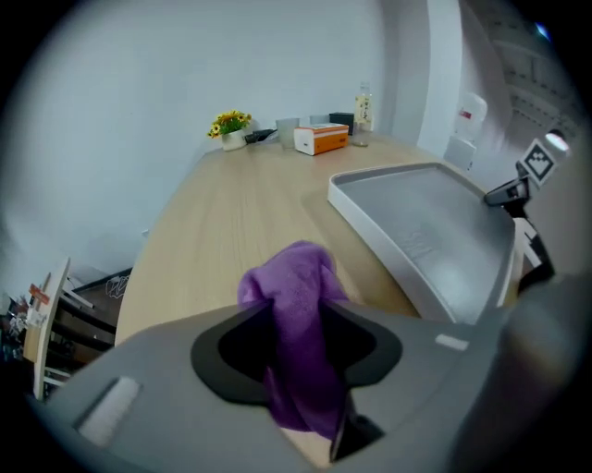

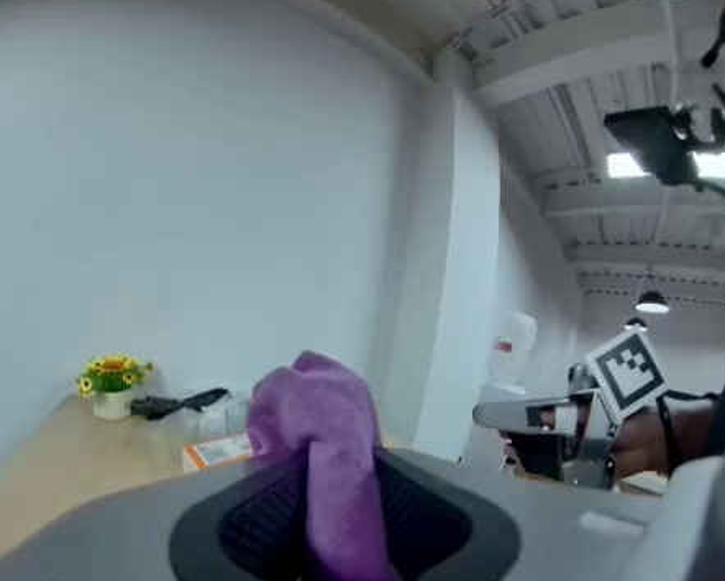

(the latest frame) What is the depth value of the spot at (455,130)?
122.7 cm.

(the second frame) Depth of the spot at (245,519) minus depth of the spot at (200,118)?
-64.8 cm.

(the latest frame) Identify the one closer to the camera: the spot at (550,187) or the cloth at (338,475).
The cloth at (338,475).

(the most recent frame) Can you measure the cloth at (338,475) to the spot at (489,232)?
156.2 cm.

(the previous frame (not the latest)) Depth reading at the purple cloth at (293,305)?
8.1 cm.

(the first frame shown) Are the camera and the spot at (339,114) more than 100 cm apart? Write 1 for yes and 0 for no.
0

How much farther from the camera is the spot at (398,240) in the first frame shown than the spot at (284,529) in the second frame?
7.7 cm.

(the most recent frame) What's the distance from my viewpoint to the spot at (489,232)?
138.3 cm.

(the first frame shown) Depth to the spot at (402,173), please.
24.1 cm.

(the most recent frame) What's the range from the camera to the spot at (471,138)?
133.5 cm.

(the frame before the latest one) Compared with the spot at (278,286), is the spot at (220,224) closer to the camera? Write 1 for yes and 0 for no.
0

